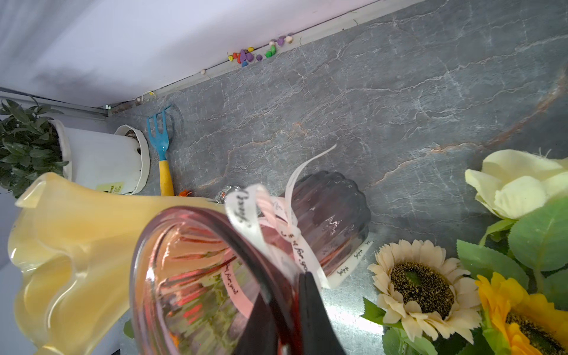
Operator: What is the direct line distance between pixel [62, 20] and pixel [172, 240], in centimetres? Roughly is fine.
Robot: 34 cm
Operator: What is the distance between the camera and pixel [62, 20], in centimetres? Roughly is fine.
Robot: 25 cm
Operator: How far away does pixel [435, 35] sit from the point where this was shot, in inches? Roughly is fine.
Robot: 8 in
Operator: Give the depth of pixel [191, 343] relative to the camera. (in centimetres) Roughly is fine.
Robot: 12 cm
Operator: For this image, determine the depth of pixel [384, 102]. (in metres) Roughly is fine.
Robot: 0.24 m
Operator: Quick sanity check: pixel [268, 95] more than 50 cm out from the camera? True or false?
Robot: false
